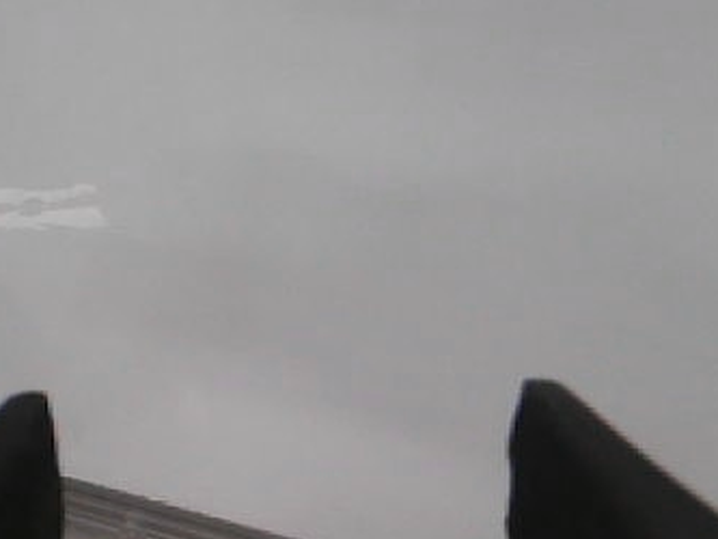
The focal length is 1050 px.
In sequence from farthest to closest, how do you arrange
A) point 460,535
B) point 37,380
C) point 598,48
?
point 37,380
point 460,535
point 598,48

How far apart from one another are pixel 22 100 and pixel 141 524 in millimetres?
111

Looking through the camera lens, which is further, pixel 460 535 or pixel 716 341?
pixel 460 535

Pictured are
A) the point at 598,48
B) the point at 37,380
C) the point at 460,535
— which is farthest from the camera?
the point at 37,380

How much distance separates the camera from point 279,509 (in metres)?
0.258

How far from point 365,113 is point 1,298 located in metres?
0.111

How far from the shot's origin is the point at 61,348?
0.271 metres

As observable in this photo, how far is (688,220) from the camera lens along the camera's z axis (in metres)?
0.223

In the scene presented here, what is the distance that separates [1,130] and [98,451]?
87mm

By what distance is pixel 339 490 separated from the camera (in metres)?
0.257

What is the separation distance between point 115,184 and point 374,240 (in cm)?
6.8

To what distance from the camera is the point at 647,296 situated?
0.228m

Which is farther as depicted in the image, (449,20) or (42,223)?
(42,223)

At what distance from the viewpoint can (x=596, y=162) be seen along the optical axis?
0.227 m

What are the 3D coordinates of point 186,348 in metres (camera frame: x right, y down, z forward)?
(-0.043, 0.019, 0.262)

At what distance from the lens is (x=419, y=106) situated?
236mm

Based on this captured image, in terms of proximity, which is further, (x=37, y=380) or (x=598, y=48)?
(x=37, y=380)

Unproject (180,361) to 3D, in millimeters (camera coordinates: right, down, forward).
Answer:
(-45, 23, 263)

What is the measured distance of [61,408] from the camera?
0.274 m

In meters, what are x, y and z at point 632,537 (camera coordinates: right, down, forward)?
(0.021, 0.021, 0.087)

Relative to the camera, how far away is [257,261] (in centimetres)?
25.2

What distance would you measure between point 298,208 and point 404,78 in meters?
0.039
